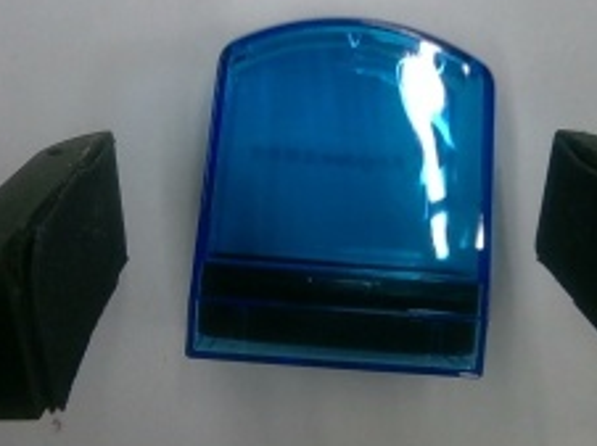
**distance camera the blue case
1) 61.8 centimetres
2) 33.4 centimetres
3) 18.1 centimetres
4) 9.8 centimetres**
4

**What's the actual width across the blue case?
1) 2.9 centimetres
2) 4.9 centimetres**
2

